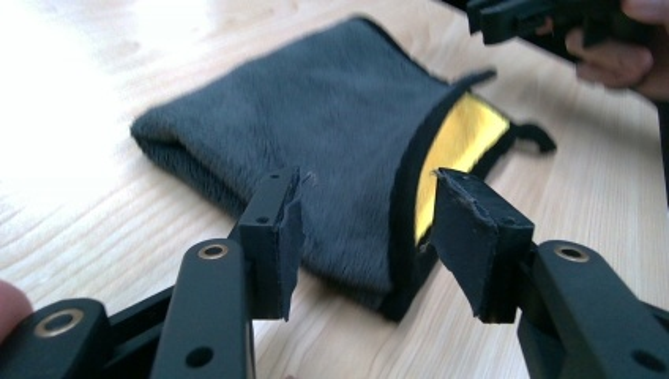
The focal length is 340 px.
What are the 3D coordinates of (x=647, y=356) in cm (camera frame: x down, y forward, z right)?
(2.3, 4.7, 4.3)

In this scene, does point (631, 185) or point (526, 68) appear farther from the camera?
point (526, 68)

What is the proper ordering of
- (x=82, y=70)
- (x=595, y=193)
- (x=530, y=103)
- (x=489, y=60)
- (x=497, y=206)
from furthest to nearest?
(x=489, y=60)
(x=530, y=103)
(x=595, y=193)
(x=82, y=70)
(x=497, y=206)

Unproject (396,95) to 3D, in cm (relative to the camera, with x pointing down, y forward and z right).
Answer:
(-6.6, 24.0, 4.4)

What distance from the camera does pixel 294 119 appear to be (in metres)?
0.201

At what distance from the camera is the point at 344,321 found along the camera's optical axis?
5.33 inches

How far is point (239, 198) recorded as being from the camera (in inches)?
6.12

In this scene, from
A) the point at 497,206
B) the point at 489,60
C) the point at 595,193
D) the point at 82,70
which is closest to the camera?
the point at 497,206

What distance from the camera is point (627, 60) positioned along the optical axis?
0.240m

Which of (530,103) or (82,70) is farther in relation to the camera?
(530,103)

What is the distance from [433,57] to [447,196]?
27.3 centimetres

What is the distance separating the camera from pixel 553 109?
31.6 centimetres

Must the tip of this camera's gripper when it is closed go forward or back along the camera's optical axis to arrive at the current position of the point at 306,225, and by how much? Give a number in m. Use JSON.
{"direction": "forward", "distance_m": 0.039}

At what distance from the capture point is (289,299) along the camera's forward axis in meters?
0.086

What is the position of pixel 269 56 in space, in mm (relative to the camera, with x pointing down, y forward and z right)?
(-89, 228, -44)

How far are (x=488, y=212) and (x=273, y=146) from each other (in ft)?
0.411

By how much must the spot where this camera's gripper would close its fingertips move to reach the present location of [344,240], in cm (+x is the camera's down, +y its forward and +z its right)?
(1.5, 3.9, -0.5)

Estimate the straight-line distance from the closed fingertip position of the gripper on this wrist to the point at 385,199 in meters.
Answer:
0.055

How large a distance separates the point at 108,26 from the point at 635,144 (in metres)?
0.441

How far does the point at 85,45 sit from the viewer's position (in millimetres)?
216

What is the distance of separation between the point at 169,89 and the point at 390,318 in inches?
7.08

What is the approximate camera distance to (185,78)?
0.712 ft

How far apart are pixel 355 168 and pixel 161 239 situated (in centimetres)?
9.9

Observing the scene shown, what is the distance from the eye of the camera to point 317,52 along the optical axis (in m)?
0.242

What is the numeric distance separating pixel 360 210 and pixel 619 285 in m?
0.111

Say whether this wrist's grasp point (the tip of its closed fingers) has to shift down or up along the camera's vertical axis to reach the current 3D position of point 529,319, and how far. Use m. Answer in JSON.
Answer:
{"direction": "down", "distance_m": 0.019}
